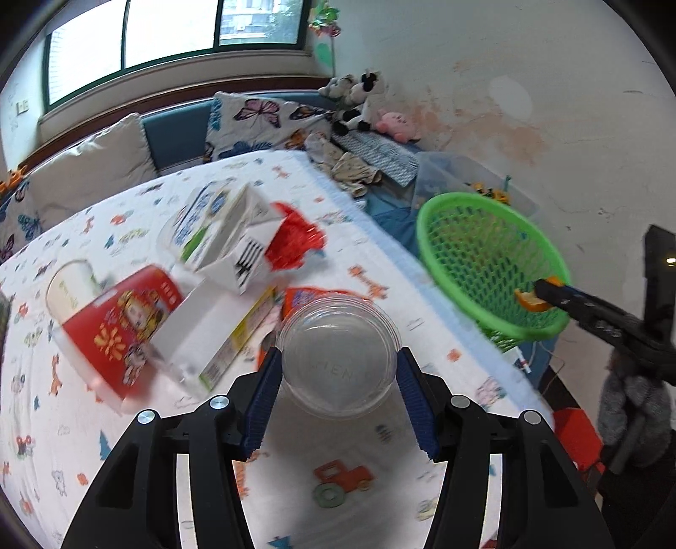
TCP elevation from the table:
80 mm
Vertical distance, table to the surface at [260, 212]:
106 mm
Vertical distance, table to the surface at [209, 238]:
105 mm
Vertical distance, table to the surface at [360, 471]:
0 mm
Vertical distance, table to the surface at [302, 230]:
71 mm
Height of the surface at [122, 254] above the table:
0 mm
